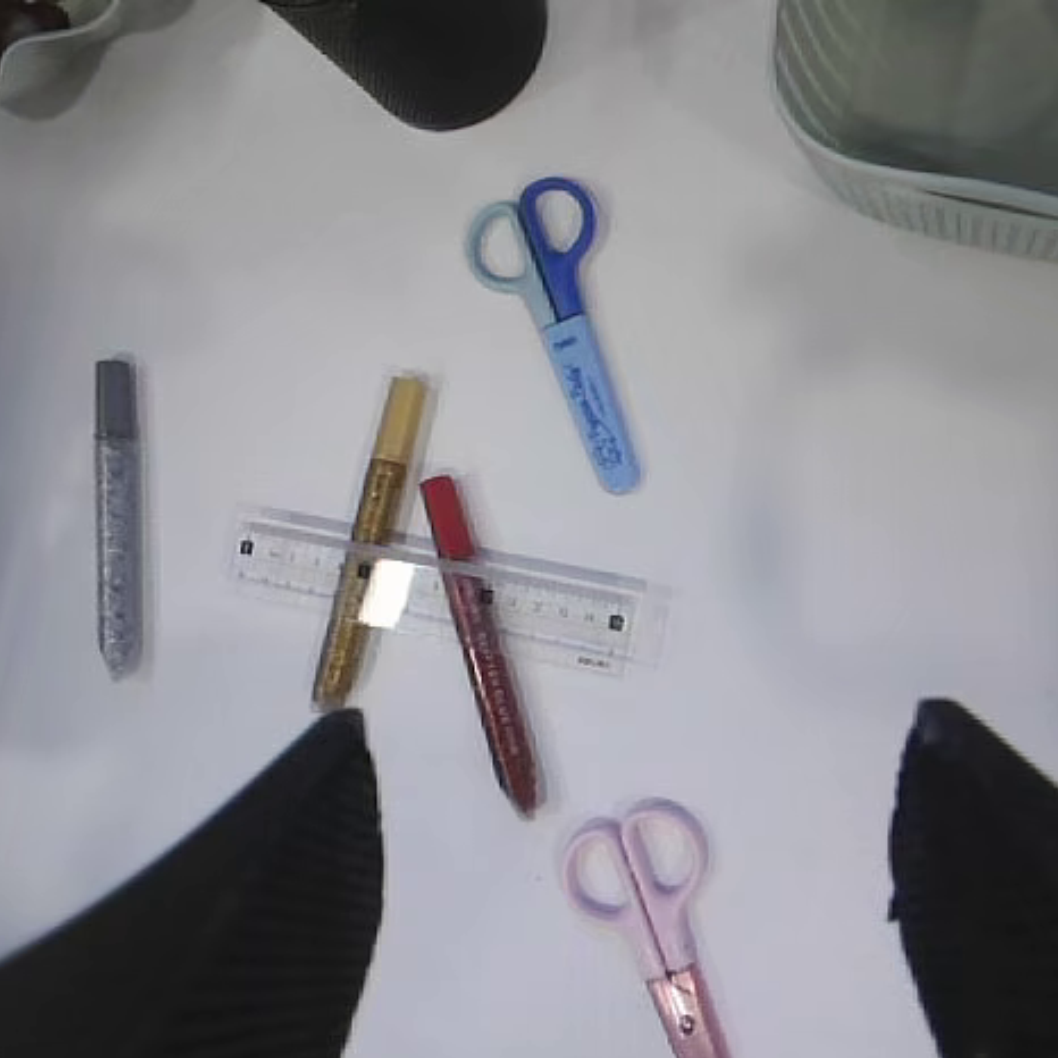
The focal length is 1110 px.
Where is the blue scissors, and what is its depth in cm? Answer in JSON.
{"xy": [571, 330], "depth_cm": 41.3}
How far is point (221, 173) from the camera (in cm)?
46.6
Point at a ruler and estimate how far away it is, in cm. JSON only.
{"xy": [443, 586], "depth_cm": 41.5}
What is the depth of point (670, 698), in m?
0.399
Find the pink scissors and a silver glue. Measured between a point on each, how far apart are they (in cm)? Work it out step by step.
Pink scissors: pixel (659, 918), depth ≈ 38.9 cm
Silver glue: pixel (112, 511), depth ≈ 45.4 cm
Gap across the image ≈ 26.1 cm
Depth gap = 45.4 − 38.9 = 6.5 cm
Straight-line distance = √(gap across the image² + depth gap²) = √(26.1² + 6.5²) = 26.9 cm
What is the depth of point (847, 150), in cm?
39.5
